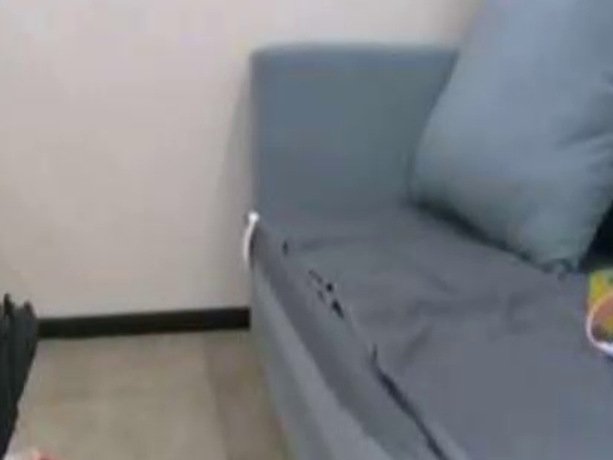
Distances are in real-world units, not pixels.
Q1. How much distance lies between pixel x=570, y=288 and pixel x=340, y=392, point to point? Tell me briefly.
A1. From pixel x=570, y=288 to pixel x=340, y=392 it is 0.452 metres.

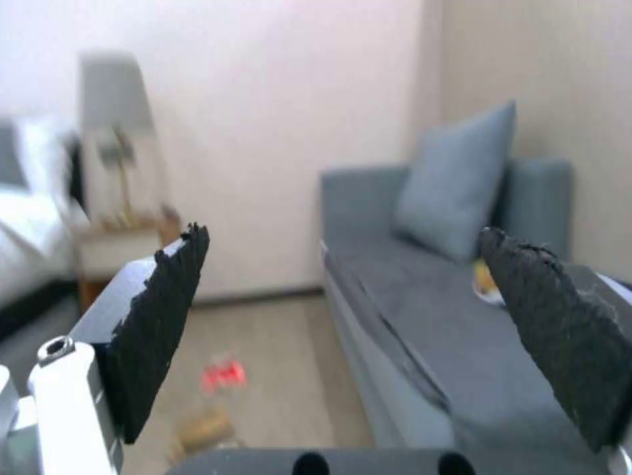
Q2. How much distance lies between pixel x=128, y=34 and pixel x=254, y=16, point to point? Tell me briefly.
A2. From pixel x=128, y=34 to pixel x=254, y=16 it is 0.649 metres.

